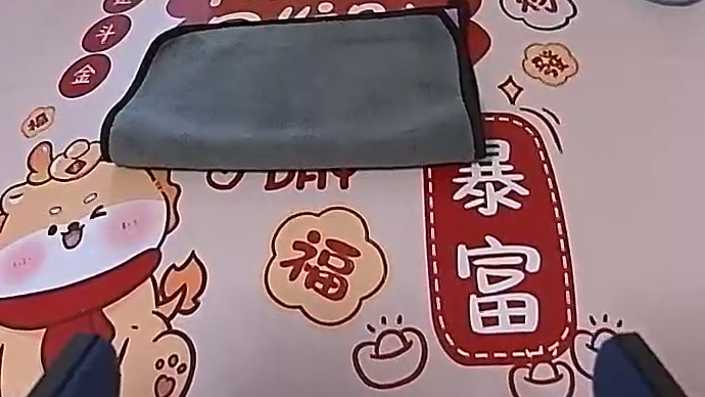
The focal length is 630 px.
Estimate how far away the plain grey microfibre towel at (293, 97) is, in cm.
51.8
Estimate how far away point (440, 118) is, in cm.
46.1
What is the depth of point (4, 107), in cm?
56.0
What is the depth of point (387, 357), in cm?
36.5
